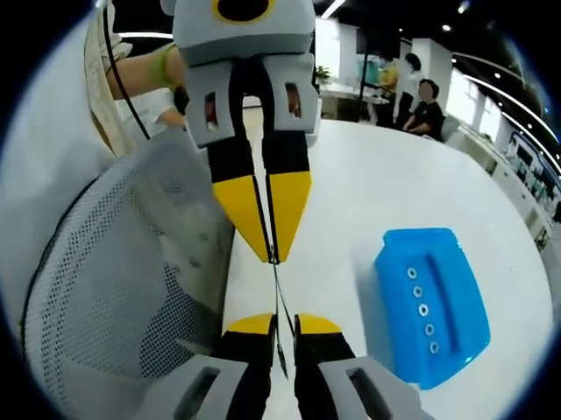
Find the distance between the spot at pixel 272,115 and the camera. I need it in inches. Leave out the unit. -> 3.3
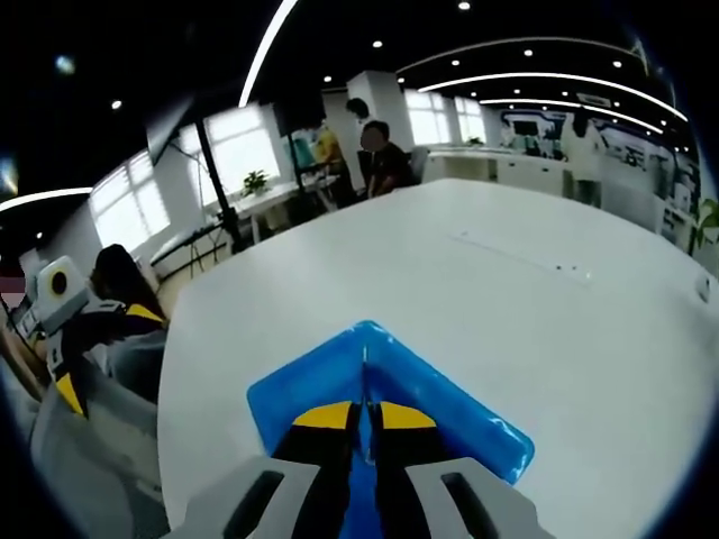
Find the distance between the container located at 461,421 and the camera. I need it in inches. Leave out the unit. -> 5.1
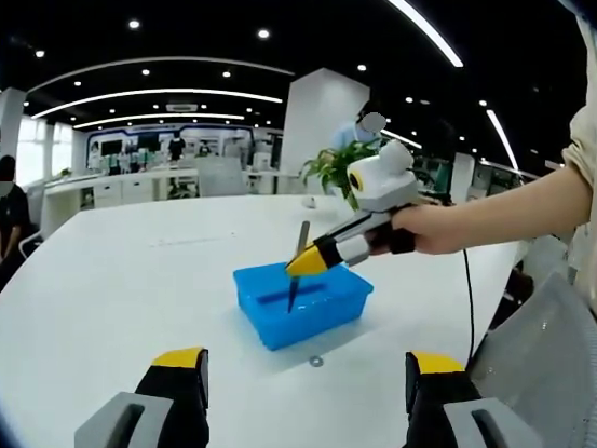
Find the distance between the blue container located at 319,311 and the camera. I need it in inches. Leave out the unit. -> 10.0
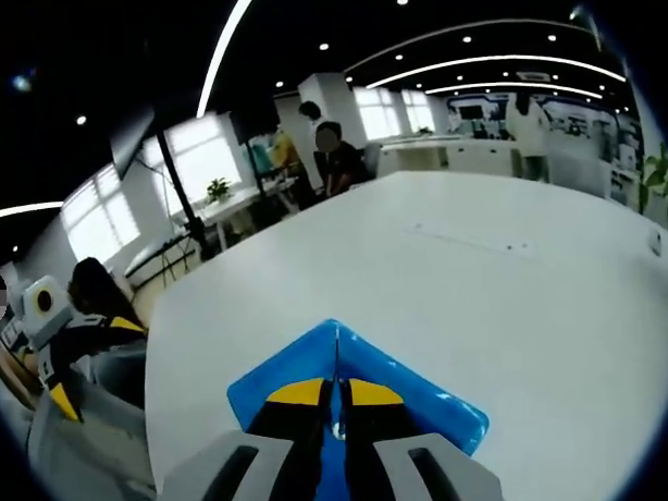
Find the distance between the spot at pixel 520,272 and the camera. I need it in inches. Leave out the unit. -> 9.9
